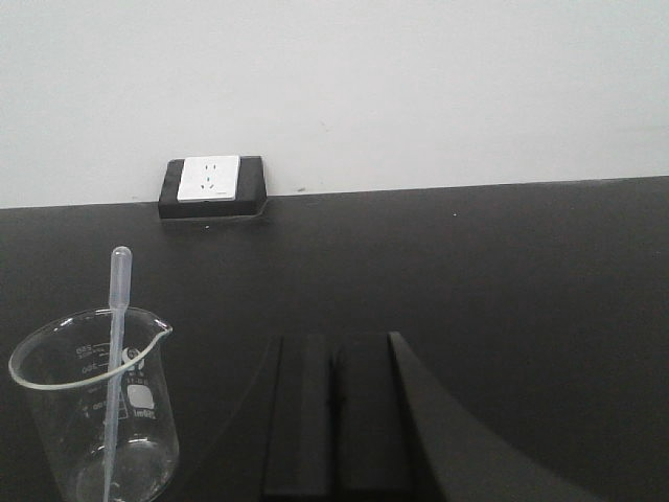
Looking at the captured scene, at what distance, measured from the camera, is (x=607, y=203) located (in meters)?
0.711

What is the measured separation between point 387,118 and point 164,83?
34.3 cm

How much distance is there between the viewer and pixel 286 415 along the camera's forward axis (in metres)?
0.086

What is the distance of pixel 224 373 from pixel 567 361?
265 mm

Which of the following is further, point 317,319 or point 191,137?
point 191,137

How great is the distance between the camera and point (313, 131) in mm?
803

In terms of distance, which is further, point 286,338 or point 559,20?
point 559,20

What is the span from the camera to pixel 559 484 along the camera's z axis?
2.51 inches

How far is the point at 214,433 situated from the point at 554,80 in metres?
0.682

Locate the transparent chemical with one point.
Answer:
[98, 419]

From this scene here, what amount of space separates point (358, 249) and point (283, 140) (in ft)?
0.900

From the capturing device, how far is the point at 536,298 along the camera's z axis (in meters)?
0.484

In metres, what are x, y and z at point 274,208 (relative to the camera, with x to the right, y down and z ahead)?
(-0.089, -0.039, 0.782)

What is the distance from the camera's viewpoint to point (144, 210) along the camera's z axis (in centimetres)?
81.6

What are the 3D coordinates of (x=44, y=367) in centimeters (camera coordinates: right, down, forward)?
(-16.5, 7.6, 29.7)

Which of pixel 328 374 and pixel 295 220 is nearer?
pixel 328 374

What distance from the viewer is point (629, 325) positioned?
0.434 metres

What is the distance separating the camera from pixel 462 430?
7.9 cm
